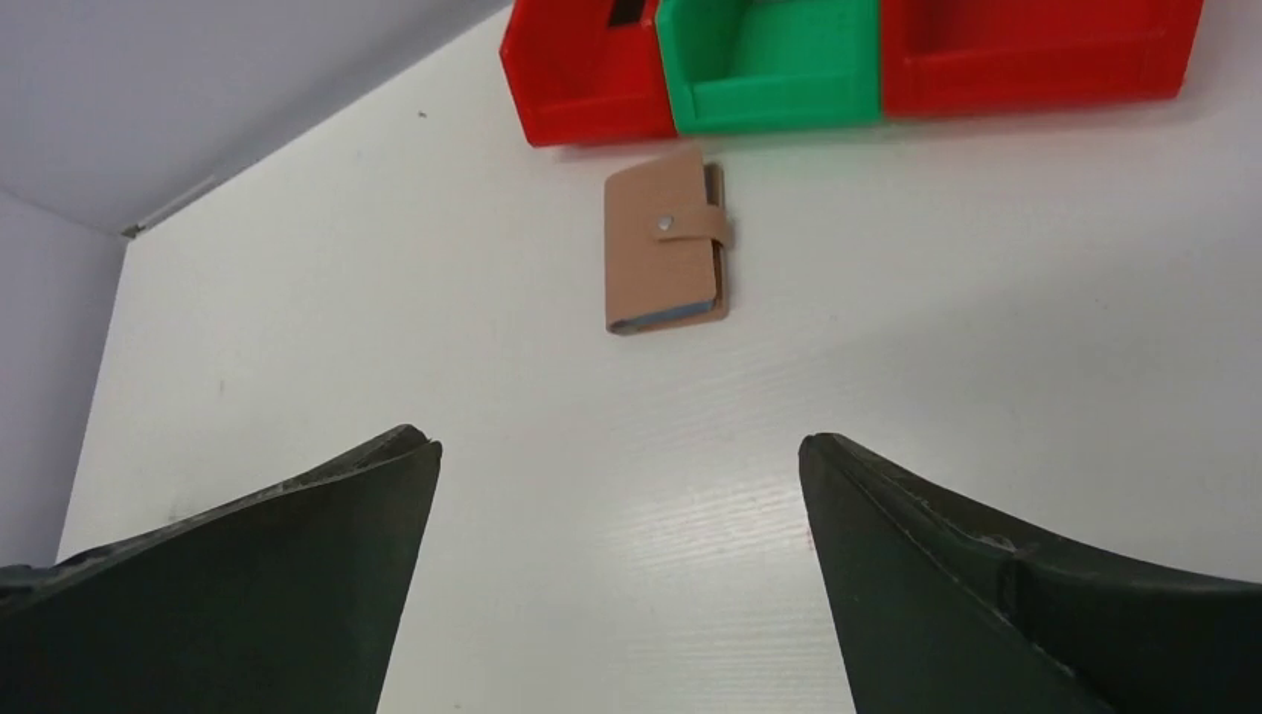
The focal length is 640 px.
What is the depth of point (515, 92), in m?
0.432
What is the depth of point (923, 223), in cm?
33.2
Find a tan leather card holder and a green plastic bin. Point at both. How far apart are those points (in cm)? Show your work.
Tan leather card holder: pixel (668, 231), depth ≈ 38.2 cm
Green plastic bin: pixel (768, 60), depth ≈ 41.1 cm
Offset in the image plane ≈ 13.4 cm
Depth offset = 41.1 - 38.2 = 2.9 cm
Straight-line distance = √(offset in the image plane² + depth offset²) = √(13.4² + 2.9²) = 13.7 cm
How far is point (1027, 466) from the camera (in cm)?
27.9
